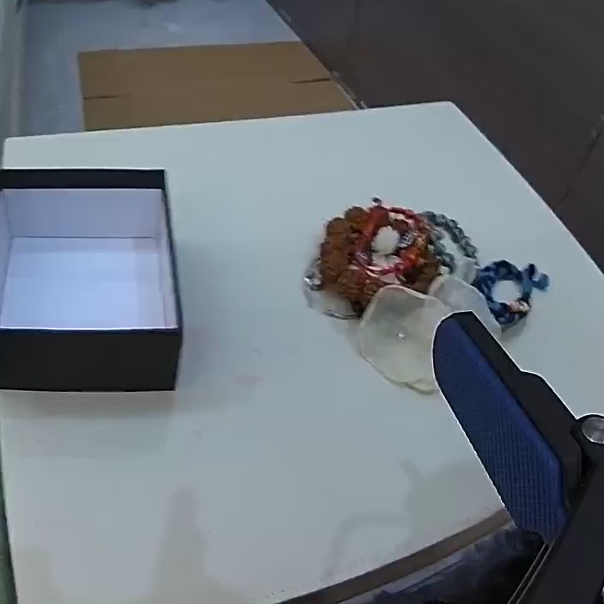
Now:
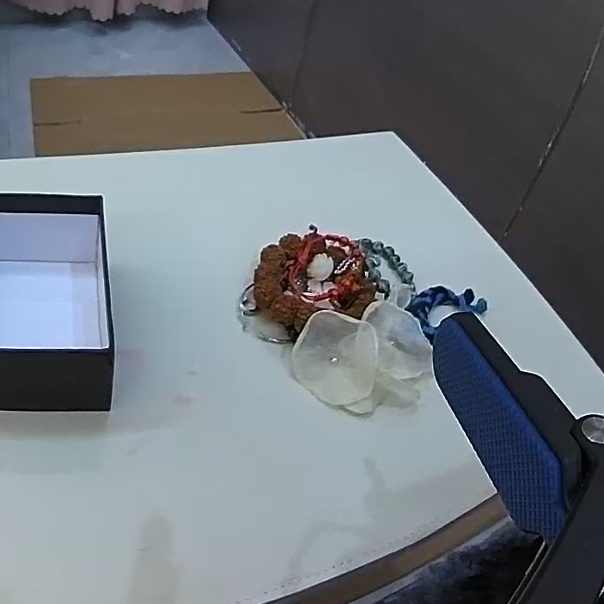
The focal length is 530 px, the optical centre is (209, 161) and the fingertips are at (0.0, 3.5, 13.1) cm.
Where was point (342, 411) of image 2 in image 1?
[408, 388]
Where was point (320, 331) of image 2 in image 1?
[386, 306]
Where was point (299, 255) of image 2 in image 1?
[364, 228]
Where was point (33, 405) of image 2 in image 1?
[95, 386]
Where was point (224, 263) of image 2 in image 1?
[287, 238]
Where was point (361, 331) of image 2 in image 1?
[427, 306]
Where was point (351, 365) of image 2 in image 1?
[417, 342]
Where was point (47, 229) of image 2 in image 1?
[109, 205]
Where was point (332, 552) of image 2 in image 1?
[370, 544]
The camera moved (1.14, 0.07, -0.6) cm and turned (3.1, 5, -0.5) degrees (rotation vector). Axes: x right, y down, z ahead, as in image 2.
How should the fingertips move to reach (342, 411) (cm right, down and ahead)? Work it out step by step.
Match in image 1: (408, 388)
Lens distortion: too large to triangulate
Depth by eye ≈ 27.5 cm
Right of the camera ≈ 7.7 cm
Down from the camera ≈ 14.4 cm
From the fingertips = (right, down, depth) − fingertips = (7.7, 14.4, 27.5) − (0.0, 3.5, 13.1) = (7.7, 10.9, 14.4) cm
Is that point where the fingertips would close? no
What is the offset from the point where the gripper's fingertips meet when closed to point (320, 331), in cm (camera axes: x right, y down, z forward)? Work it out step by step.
Match in image 1: (386, 306)
Lens distortion: too large to triangulate
Depth by eye ≈ 29.4 cm
Right of the camera ≈ 6.5 cm
Down from the camera ≈ 9.9 cm
From the fingertips = (right, down, depth) − fingertips = (6.5, 9.9, 29.4) − (0.0, 3.5, 13.1) = (6.5, 6.4, 16.3) cm
Is that point where the fingertips would close? no
